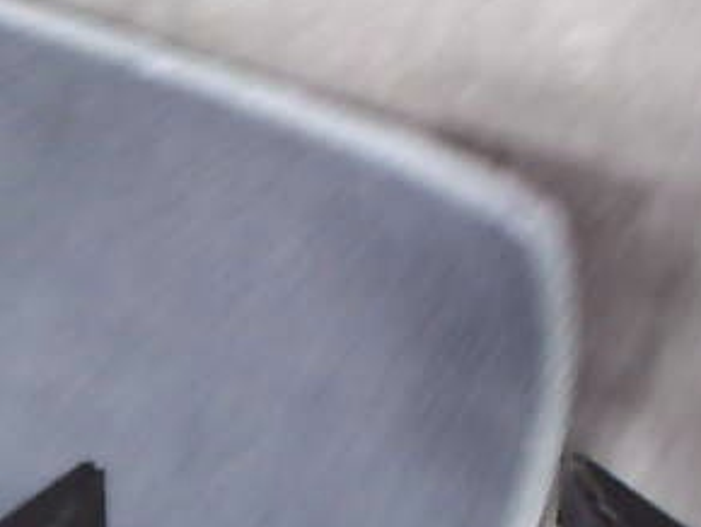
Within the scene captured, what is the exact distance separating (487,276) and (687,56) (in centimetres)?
5.4

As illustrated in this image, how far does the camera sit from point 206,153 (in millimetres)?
250

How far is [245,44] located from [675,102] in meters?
0.101

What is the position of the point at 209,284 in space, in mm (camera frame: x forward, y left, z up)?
(242, 31, -5)

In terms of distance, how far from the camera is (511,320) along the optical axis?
0.669 feet

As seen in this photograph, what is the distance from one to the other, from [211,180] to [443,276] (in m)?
0.065

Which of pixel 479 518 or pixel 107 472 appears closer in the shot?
pixel 479 518

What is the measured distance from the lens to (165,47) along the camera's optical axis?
0.264 metres

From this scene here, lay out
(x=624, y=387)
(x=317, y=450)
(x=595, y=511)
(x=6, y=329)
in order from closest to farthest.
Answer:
(x=595, y=511) < (x=624, y=387) < (x=317, y=450) < (x=6, y=329)

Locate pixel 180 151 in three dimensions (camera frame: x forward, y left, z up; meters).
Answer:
(0.254, 0.040, 0.026)

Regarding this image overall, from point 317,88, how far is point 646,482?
0.353 ft

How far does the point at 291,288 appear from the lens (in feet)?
0.756

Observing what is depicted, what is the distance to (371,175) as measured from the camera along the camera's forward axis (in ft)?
0.741

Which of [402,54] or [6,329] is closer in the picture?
[402,54]

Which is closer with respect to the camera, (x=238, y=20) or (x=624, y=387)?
(x=624, y=387)

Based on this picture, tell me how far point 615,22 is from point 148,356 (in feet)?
0.403

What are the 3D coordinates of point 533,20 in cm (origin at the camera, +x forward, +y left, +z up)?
(21.5, -3.6, 4.8)

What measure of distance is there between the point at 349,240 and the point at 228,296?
3.2cm

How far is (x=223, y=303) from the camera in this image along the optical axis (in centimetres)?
23.9

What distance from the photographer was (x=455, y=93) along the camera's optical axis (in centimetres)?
22.0

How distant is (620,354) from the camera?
192 millimetres

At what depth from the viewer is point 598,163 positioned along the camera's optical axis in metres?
0.202

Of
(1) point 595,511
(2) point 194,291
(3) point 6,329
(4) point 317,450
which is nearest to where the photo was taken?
(1) point 595,511
